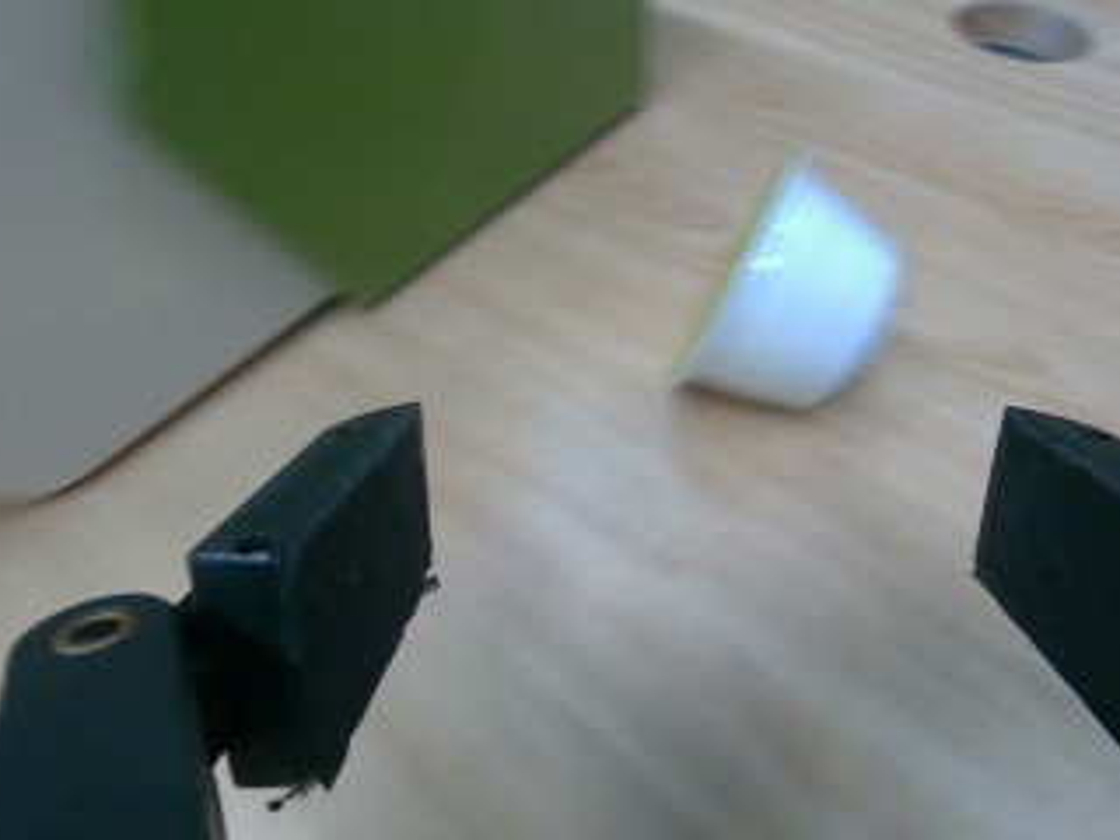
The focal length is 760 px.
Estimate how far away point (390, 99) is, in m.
0.160
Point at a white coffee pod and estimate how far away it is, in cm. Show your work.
Location: (785, 341)
Opposite edges: (754, 401), (858, 211)
Apparent span = √((858 - 754)² + (401 - 211)²) = 217 px
Actual span ≈ 4.6 cm
Distance = focal length × actual span / apparent span = 760 × 4.6 / 217 = 16.1 cm
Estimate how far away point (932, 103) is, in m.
0.250
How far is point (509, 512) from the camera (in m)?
0.152
